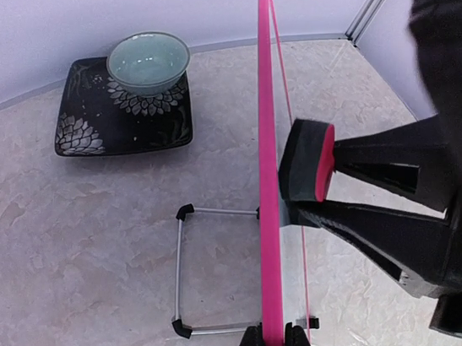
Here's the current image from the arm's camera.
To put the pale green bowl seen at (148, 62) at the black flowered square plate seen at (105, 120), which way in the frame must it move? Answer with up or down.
down

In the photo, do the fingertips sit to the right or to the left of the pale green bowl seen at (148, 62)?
right

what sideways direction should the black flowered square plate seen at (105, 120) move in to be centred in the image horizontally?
right

